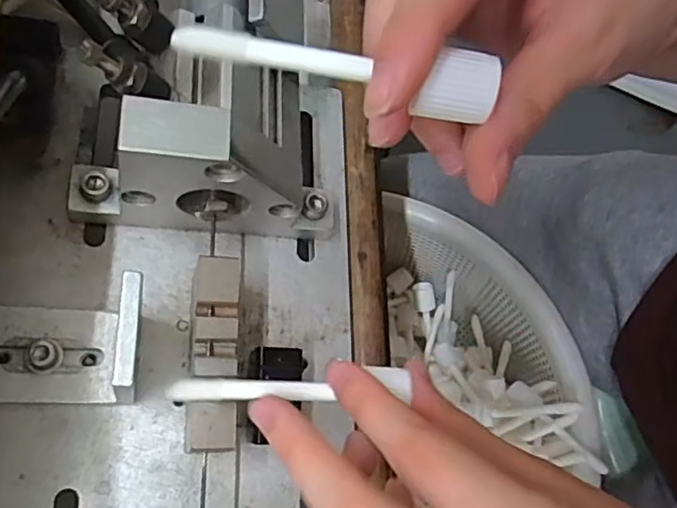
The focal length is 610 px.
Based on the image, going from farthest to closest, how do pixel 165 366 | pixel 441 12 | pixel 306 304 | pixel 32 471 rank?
1. pixel 306 304
2. pixel 165 366
3. pixel 32 471
4. pixel 441 12

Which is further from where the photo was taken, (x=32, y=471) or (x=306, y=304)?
(x=306, y=304)

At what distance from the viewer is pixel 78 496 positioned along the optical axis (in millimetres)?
220

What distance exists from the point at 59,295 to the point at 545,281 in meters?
0.34

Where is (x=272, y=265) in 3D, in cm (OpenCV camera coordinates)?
(-2.9, 0.5, 27.1)

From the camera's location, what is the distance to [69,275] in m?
0.24

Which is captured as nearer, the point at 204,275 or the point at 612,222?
the point at 204,275

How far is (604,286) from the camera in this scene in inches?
16.90

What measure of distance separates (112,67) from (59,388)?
0.383 ft

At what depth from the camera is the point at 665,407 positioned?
0.40 metres

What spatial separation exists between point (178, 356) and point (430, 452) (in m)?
0.12

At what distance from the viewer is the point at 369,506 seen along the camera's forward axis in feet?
0.52

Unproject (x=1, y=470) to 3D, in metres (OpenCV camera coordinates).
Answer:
(-0.119, 0.076, 0.214)

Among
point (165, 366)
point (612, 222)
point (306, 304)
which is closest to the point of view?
point (165, 366)

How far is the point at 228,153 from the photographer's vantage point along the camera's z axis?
0.20 metres

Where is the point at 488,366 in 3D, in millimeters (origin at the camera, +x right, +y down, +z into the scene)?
(129, 97, 529)

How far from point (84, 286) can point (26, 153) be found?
0.202 ft

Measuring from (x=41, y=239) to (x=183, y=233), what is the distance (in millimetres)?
56

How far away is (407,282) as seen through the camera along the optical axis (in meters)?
0.55

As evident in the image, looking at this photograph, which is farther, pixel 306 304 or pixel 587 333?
pixel 587 333

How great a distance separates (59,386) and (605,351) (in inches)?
14.37

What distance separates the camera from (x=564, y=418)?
1.406 ft

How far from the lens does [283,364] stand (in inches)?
9.32
